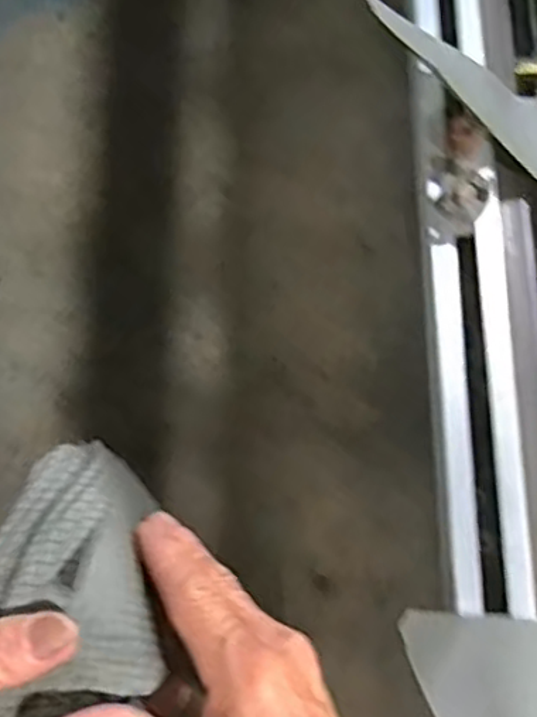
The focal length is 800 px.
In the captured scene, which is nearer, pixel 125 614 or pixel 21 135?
pixel 125 614

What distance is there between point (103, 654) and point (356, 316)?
99.7 cm

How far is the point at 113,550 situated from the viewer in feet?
1.049

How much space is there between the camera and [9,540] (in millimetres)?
320

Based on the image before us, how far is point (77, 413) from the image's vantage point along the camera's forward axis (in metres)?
1.318

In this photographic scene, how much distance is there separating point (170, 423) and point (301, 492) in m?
0.239

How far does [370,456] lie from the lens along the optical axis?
1.227 metres

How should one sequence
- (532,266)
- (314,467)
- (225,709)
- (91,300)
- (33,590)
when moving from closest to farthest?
(225,709) < (33,590) < (532,266) < (314,467) < (91,300)

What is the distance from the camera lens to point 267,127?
1.412 metres

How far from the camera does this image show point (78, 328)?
53.31 inches

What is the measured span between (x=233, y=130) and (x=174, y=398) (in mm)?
480

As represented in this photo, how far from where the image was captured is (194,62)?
144.2 centimetres

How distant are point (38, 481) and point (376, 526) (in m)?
0.932

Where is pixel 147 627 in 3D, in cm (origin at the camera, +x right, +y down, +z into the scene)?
(-4.7, 10.7, 31.7)

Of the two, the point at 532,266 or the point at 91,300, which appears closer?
the point at 532,266

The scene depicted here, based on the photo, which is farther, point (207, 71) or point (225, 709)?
point (207, 71)

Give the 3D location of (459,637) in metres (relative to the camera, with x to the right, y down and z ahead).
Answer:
(0.114, 0.167, 0.461)

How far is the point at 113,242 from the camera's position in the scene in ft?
4.556

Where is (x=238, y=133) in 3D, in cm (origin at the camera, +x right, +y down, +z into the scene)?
(-5.0, -38.8, 140.8)

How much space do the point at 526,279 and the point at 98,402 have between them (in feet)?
2.894

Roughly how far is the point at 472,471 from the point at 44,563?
28.8 centimetres

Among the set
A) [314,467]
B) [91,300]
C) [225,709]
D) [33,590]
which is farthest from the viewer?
[91,300]

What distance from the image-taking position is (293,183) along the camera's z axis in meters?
1.373
